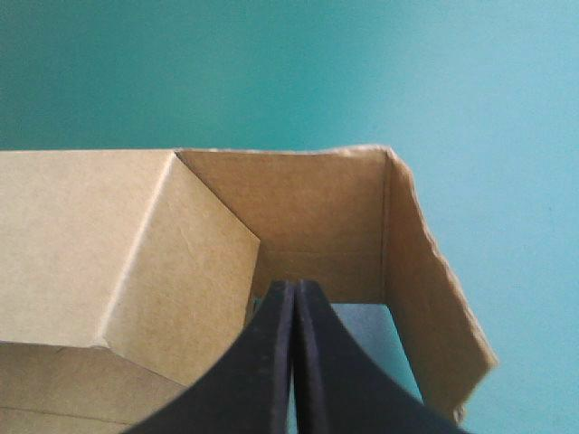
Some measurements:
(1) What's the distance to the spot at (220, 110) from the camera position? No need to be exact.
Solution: 17 inches
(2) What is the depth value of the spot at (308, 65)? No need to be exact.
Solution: 17 inches
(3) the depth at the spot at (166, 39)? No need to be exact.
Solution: 18 inches
